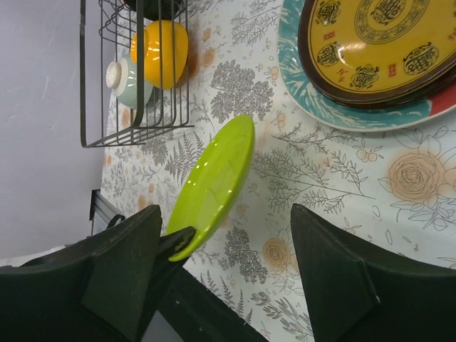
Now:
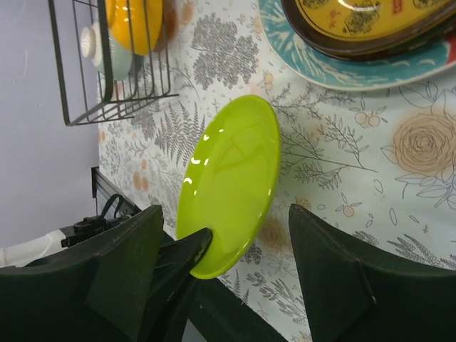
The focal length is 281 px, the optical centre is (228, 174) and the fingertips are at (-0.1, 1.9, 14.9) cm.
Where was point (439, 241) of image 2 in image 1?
[427, 257]
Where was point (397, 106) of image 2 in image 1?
[391, 146]
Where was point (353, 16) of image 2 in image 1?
[357, 75]
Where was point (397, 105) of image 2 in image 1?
[392, 145]
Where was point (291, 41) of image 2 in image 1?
[304, 89]
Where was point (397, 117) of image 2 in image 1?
[392, 154]
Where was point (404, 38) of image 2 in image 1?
[398, 95]
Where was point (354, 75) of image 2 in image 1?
[358, 119]
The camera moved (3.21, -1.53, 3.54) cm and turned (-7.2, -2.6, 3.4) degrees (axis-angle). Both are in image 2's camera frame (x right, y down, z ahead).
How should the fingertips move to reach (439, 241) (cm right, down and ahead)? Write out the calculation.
Same point in image 1: (427, 257)
Lens distortion: small
Without the rotation = (427, 257) rotated by (7.2, 2.6, -3.4) degrees = (445, 210)
Disparity in y = 210 - 241 = -31 px
Pixels from centre = 210 - 174 = 36 px
Depth = (focal length * move down - pixels from centre * move ahead) / disparity = (281 * (-1.53) - 36 * 3.54) / (-31) = (-429.93 - 127.44) / (-31) = -557.37 / (-31) = 18.0 cm
Right of the camera ~ 13.7 cm
Down from the camera ~ 4.4 cm
From the fingertips = (right, down, depth) - fingertips = (13.7, 4.4, 18.0) - (-0.1, 1.9, 14.9) = (13.8, 2.5, 3.1) cm
Between the fingers? no
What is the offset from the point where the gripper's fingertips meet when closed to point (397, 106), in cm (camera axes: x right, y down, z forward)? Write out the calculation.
Same point in image 1: (391, 146)
Lens distortion: small, but the shift is too small to rely on once the turn is undone
Depth ~ 19.6 cm
Right of the camera = (x - centre x) * depth / focal length = (397 - 228) * 19.6 / 281 = 11.8 cm
Down from the camera = (y - centre y) * depth / focal length = (106 - 174) * 19.6 / 281 = -4.7 cm
From the fingertips = (right, down, depth) - fingertips = (11.8, -4.7, 19.6) - (-0.1, 1.9, 14.9) = (11.9, -6.6, 4.7) cm
Between the fingers? no
